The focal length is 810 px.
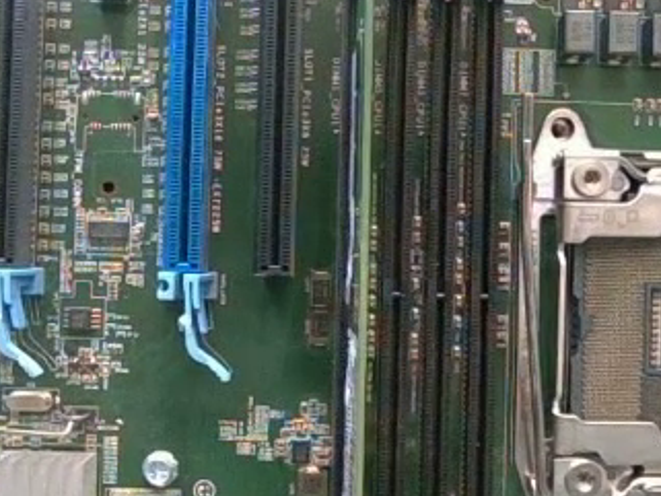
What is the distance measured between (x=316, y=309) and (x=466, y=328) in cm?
3.6

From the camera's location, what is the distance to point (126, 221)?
0.192 m

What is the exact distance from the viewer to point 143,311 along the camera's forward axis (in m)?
0.192

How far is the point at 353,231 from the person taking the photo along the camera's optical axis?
0.189m

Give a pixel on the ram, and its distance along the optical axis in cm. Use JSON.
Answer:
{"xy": [353, 268], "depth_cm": 18.9}

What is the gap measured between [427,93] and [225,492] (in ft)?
0.348

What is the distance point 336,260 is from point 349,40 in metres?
0.053

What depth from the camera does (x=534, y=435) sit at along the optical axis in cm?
18.9

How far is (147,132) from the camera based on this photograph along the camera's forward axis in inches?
7.63

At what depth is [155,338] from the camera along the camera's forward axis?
192mm

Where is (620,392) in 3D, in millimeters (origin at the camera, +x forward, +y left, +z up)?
(190, -69, -34)

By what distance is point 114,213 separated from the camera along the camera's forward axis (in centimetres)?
19.3

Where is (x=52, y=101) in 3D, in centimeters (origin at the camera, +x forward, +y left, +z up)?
(19.4, 6.6, 3.5)

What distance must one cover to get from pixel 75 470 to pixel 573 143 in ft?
0.456

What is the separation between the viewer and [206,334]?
192 mm
